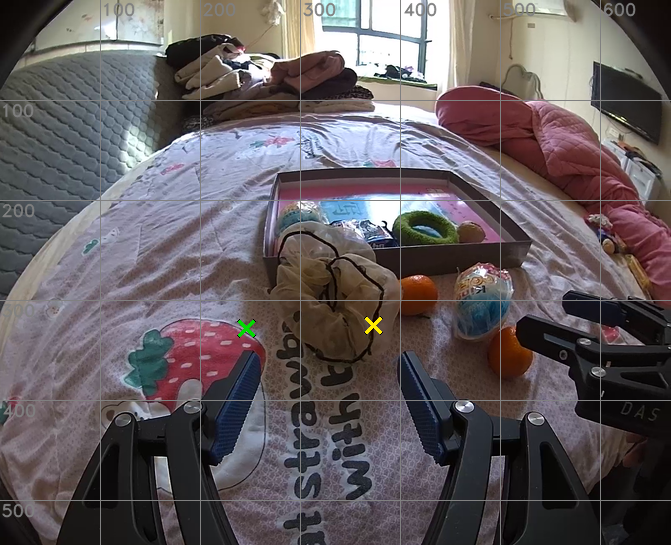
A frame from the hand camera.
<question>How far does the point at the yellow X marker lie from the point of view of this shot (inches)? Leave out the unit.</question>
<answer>6.7</answer>
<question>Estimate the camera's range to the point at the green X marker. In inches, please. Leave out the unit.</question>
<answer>7.8</answer>
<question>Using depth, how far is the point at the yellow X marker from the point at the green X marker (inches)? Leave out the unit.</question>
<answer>3.9</answer>
